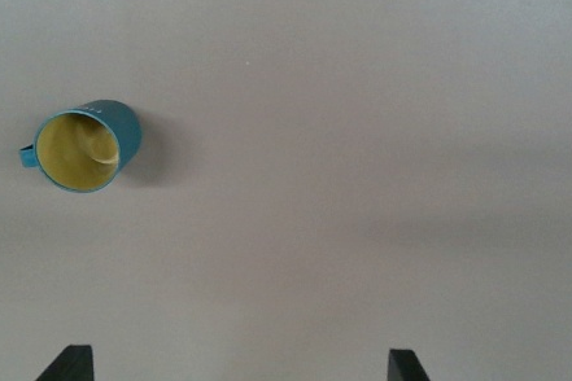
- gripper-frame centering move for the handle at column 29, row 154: Left: 0.232 metres / up: 0.043 metres.
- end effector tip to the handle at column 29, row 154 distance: 0.414 metres.
